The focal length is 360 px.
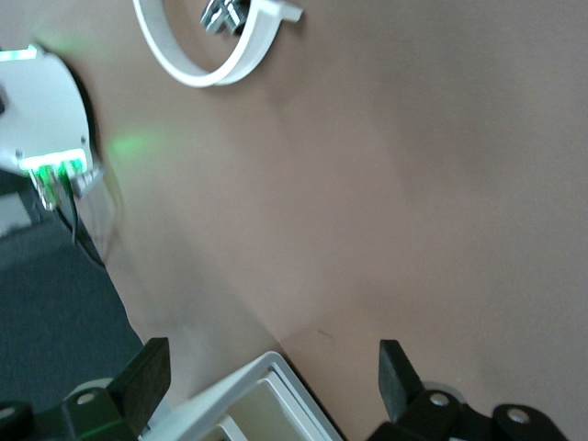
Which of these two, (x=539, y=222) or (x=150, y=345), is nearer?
(x=150, y=345)

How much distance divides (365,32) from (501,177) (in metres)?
0.12

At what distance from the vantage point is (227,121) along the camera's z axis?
0.33 m

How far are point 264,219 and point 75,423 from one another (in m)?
0.26

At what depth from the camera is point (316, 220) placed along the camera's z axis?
300 millimetres

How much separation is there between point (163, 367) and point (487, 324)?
0.670 feet

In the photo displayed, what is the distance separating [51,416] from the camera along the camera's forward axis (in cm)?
10.2

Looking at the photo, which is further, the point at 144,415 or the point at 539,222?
the point at 539,222

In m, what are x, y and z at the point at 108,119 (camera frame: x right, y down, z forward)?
(-0.248, -0.138, 0.466)

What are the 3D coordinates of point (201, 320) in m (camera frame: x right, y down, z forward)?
(-0.133, 0.134, 0.497)

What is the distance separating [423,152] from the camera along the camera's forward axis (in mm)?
224

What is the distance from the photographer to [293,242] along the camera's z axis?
0.33 meters

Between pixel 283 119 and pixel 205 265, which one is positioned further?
pixel 205 265

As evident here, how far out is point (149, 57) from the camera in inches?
14.42

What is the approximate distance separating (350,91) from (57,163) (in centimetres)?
43.7

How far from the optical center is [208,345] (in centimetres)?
51.4

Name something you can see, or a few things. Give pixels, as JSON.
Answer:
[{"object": "white ring", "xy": [221, 55]}]

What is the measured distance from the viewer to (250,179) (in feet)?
1.09
